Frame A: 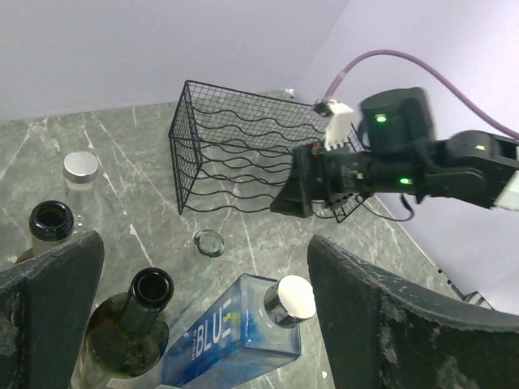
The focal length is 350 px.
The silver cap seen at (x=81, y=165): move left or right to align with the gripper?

right

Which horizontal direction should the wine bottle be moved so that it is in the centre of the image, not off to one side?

right

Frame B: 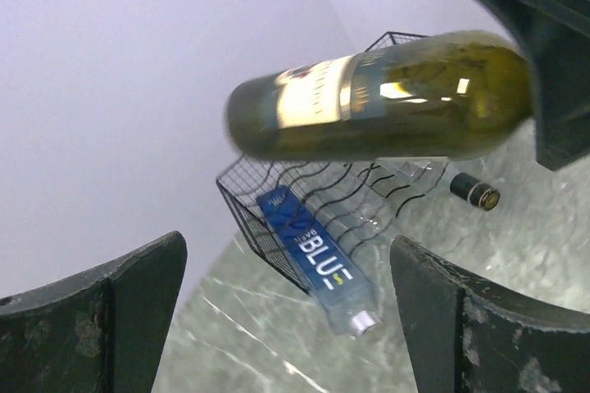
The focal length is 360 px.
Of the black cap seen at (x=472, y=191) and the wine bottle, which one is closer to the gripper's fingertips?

the wine bottle

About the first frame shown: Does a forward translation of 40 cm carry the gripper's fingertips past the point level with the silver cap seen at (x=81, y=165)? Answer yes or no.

yes

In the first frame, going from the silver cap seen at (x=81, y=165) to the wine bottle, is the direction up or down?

down

